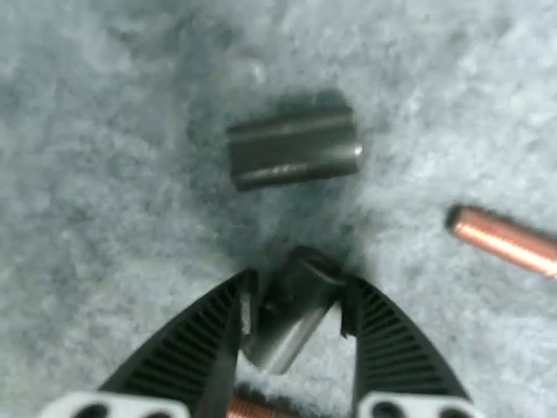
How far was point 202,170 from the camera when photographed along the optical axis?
4.45 inches

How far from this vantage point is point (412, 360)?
0.087m

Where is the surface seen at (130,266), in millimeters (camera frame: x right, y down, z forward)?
(-49, 17, 121)

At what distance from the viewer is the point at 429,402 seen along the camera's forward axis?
7.2cm

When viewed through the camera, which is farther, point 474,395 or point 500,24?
point 474,395

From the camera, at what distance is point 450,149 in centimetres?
10.7

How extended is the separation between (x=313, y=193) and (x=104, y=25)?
2.87 inches

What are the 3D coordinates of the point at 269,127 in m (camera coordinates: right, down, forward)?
(-0.005, -0.021, 0.101)

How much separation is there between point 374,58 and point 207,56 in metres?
0.045

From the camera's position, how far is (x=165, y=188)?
11.5 cm

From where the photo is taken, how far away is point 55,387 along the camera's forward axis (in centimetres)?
13.1

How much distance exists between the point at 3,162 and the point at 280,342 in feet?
0.319

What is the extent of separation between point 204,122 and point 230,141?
0.014 meters

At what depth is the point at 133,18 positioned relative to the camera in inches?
4.16

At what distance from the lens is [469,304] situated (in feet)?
0.379

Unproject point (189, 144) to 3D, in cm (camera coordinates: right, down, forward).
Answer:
(-2.8, -1.9, 11.2)

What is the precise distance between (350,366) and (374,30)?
0.098m

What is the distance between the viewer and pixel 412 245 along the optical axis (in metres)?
0.113

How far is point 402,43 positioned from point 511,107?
0.033 metres
